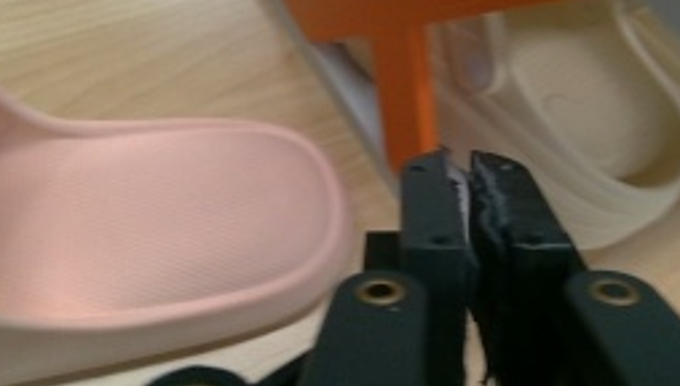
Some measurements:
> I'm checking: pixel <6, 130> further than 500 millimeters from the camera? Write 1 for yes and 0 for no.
0
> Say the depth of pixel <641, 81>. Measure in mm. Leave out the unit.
251
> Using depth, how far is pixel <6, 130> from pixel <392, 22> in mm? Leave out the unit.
144
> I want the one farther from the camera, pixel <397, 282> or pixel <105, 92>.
pixel <105, 92>
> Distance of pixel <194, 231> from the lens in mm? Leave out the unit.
223
